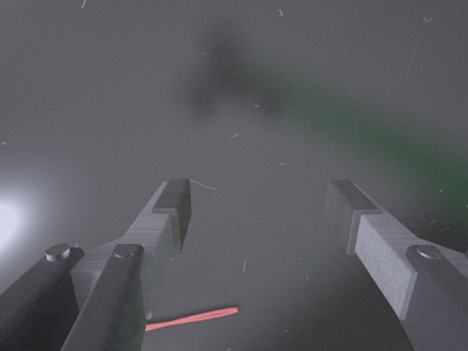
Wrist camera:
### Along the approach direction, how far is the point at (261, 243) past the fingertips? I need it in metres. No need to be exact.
roughly 0.09 metres

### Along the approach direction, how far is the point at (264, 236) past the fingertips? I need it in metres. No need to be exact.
roughly 0.09 metres

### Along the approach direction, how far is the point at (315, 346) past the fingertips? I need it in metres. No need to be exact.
roughly 0.09 metres

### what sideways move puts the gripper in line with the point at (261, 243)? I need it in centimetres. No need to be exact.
right: 1 centimetre

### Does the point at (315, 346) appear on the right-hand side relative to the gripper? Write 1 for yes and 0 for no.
1

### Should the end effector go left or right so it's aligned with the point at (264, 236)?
right

